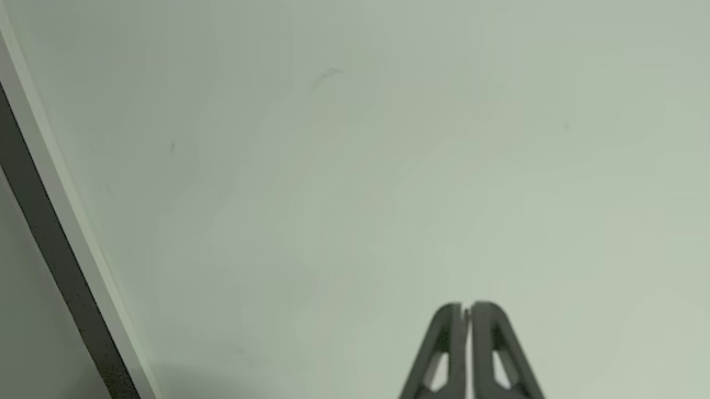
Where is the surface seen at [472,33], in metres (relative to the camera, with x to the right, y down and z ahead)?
(0.110, -0.155, 0.517)

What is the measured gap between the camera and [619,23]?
1.601 feet

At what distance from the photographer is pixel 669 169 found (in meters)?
0.534

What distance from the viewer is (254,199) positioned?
2.085 ft

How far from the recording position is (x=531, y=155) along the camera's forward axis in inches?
21.90

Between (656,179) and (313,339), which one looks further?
(313,339)

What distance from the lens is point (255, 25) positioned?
552 millimetres

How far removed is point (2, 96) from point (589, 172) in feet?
2.003

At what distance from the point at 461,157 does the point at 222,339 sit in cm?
40.5

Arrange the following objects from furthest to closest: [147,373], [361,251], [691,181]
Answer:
[147,373], [361,251], [691,181]

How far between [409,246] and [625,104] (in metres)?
0.280

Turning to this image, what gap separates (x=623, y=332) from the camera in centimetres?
63.0

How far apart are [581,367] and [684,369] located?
0.462ft

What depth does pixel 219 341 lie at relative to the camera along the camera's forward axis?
2.429 ft

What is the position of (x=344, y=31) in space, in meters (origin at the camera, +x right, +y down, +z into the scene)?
(-0.007, -0.156, 0.539)

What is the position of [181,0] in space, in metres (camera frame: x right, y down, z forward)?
(-0.155, -0.180, 0.554)

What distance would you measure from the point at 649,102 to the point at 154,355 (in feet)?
2.291

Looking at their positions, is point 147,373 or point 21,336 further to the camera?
point 147,373

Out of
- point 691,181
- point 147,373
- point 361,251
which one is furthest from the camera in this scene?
point 147,373

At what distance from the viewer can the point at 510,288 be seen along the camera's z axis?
2.065ft

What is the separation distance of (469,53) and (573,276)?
0.940 ft

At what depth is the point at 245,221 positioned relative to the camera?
0.651 metres
